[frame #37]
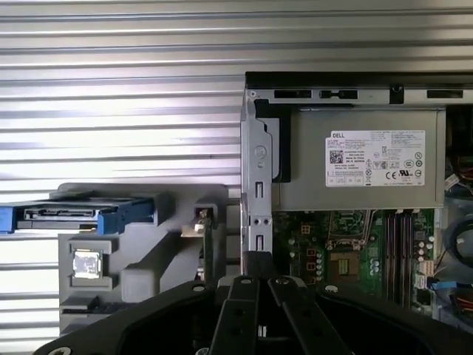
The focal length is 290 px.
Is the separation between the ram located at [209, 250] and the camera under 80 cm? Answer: Yes.
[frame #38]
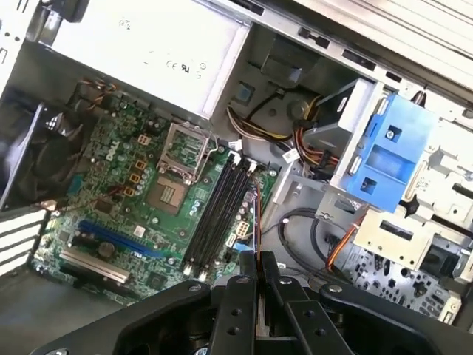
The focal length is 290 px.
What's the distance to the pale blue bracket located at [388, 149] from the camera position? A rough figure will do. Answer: 22 cm, roughly.
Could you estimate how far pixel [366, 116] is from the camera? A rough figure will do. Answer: The camera is 22 cm from pixel [366, 116].
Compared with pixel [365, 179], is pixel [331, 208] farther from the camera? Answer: Yes.
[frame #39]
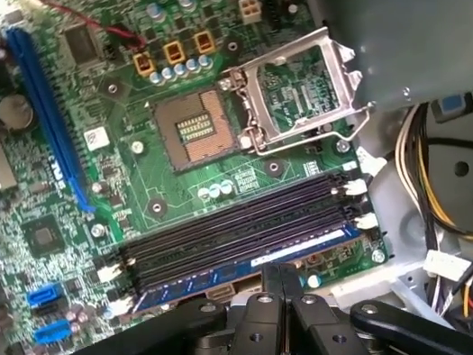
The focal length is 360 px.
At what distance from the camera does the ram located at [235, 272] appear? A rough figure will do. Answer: The ram located at [235, 272] sits about 19 cm away.
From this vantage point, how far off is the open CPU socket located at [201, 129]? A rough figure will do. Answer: Roughly 21 cm.
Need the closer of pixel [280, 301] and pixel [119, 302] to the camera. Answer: Pixel [280, 301] is closer.
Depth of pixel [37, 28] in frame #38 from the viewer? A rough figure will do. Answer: It's roughly 21 cm from the lens.
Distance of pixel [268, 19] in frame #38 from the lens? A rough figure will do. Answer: Depth: 21 cm.
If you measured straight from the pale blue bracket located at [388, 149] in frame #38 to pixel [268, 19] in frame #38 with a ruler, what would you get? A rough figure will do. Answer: roughly 13 cm
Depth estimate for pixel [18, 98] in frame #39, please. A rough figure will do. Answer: Around 21 cm.
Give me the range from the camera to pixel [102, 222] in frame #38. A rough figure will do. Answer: That's 37 cm.
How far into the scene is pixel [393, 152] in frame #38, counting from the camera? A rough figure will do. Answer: I'd say 22 cm.
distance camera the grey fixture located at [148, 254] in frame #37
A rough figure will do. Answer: About 28 cm.
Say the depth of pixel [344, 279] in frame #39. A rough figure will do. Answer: The camera is 23 cm from pixel [344, 279] in frame #39.
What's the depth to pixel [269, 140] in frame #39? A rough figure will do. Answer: Pixel [269, 140] in frame #39 sits about 20 cm away.
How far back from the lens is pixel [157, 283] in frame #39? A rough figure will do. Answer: Maybe 22 cm.
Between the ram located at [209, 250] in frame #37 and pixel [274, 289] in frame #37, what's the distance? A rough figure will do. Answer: Roughly 21 cm.
